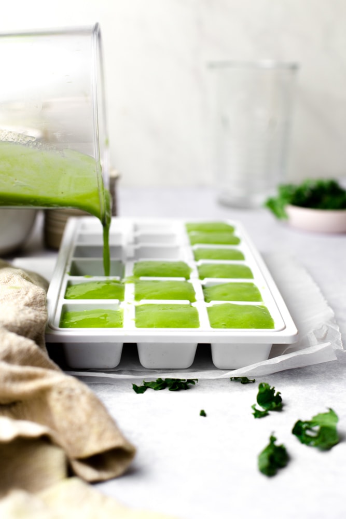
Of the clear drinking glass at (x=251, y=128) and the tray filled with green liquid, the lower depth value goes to the tray filled with green liquid.
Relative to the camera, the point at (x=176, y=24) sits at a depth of 30.6 inches.
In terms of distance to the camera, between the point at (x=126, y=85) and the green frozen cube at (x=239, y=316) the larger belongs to the point at (x=126, y=85).
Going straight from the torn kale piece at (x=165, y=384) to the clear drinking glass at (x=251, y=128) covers 14.0 inches.
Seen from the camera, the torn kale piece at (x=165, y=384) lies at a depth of 17.4 inches.
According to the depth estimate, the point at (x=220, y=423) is 16.4 inches from the camera.
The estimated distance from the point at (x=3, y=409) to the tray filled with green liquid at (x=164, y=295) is 4.9 inches.
